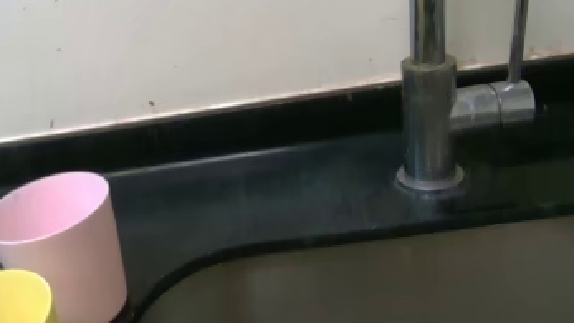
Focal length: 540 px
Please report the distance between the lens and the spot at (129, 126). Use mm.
510 millimeters

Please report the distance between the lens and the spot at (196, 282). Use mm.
386 millimeters

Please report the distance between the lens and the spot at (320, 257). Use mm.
397 millimeters

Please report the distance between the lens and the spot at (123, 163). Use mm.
523 millimeters

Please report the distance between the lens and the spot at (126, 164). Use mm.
524 millimeters

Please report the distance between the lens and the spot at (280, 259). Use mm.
395 millimeters

